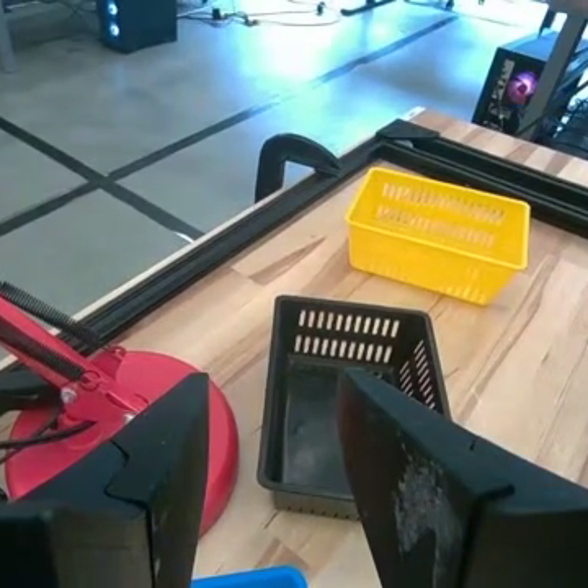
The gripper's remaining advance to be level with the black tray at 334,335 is 0.273 m.
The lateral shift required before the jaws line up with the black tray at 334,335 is 0.067 m right.
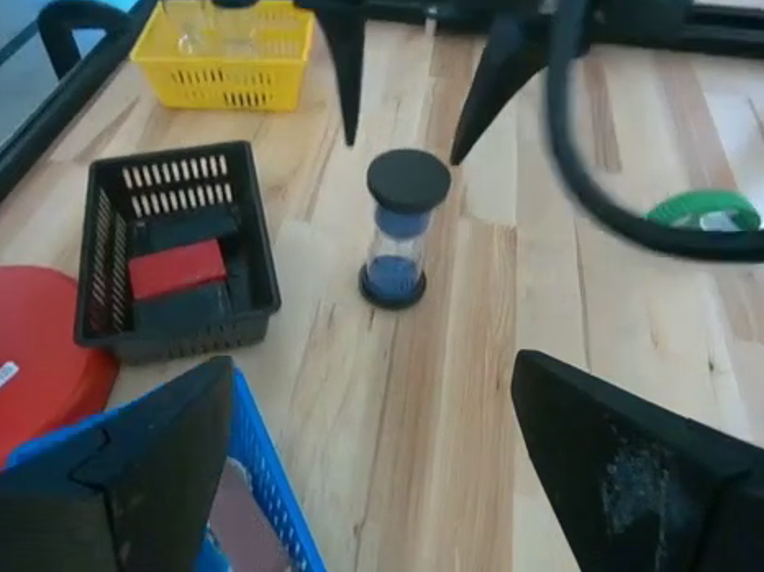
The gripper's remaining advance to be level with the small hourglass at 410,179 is 0.196 m.
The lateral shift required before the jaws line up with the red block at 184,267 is 0.110 m left.
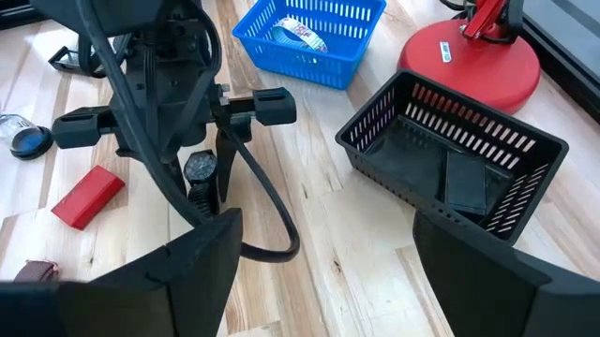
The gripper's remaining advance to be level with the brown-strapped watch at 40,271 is 0.120 m.
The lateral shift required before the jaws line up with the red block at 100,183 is 0.218 m left.
